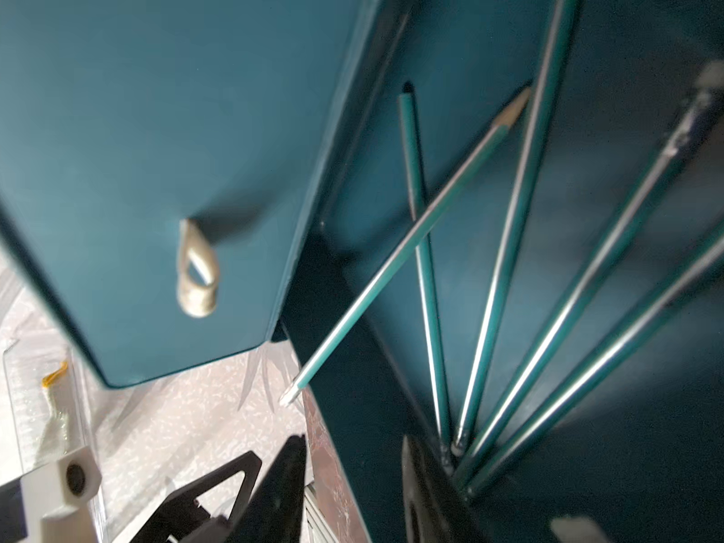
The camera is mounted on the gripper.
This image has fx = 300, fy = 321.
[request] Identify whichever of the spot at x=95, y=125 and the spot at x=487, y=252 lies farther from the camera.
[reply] The spot at x=487, y=252 sits farther back.
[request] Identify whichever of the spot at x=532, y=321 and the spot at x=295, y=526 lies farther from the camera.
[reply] The spot at x=532, y=321 sits farther back.
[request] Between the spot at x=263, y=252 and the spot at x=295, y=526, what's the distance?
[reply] Straight line: 76 mm.
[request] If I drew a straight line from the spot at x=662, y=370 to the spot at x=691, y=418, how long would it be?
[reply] Around 14 mm, point to point.
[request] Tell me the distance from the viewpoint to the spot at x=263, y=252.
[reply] Its depth is about 107 mm.
